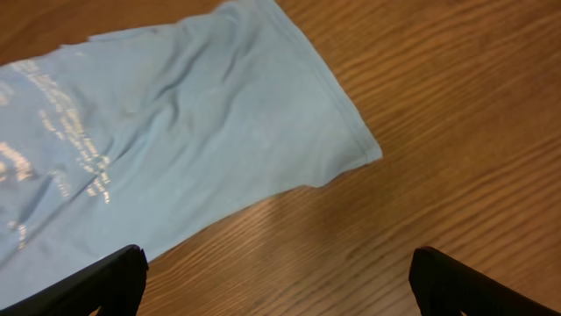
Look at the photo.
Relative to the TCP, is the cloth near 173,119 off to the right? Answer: No.
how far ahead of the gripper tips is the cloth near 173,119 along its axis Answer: 213 mm along the approach axis.
